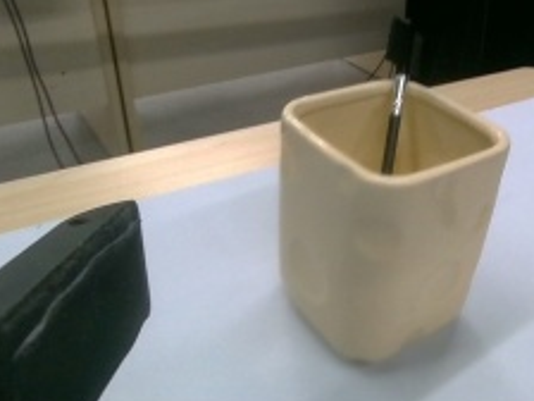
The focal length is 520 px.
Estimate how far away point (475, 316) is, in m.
0.28
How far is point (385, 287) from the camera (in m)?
0.21
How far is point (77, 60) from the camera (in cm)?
128.0
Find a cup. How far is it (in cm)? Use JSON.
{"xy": [389, 223], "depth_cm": 19.4}
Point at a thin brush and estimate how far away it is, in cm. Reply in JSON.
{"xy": [396, 103], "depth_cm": 25.6}
